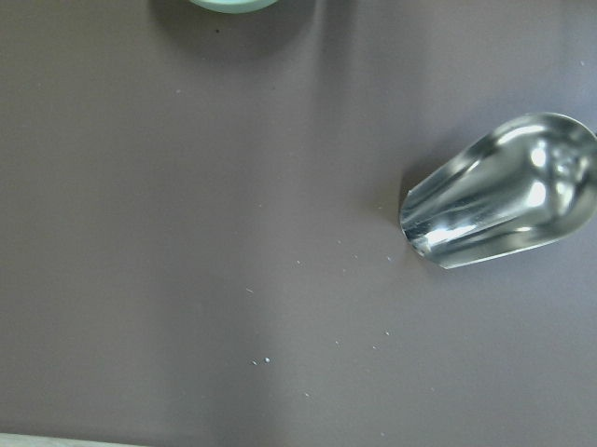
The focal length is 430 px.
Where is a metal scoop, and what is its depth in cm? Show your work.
Position in the image: (500, 191)
Edge pixels: (475, 142), (537, 247)
Size in pixels = √((537 - 475)² + (247 - 142)²) = 122 px
Real size ≈ 9.6 cm
Distance from the camera = focal length × real size / size in pixels = 430 × 9.6 / 122 = 33.8 cm
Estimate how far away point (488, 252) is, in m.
0.342
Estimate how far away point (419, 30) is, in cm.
35.1
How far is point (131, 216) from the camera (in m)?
0.355
